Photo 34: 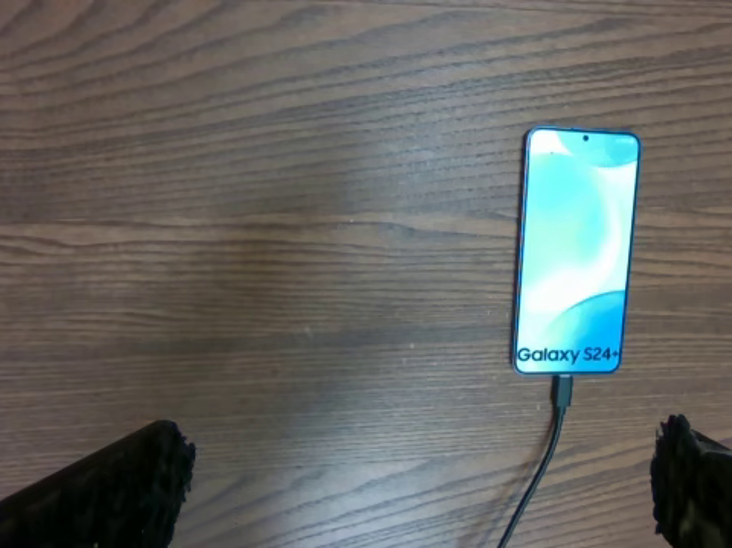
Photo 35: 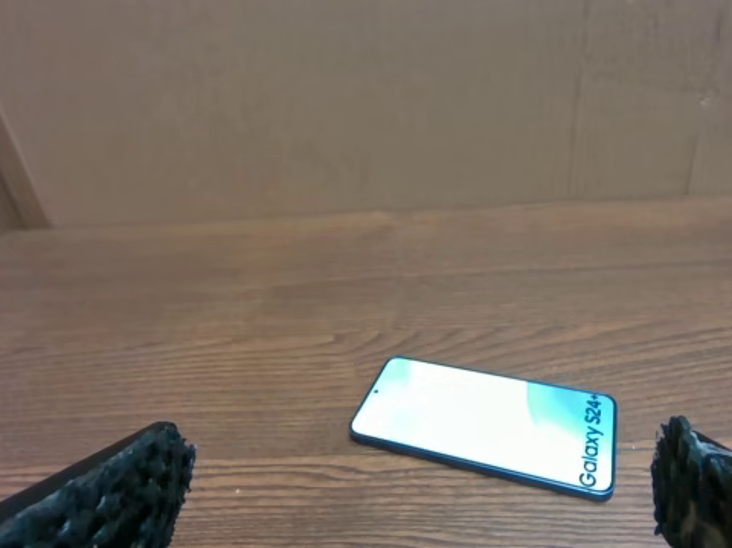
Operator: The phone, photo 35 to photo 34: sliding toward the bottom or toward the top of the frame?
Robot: toward the top
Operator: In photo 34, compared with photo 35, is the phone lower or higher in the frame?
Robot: higher
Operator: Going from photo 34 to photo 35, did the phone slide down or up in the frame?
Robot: down
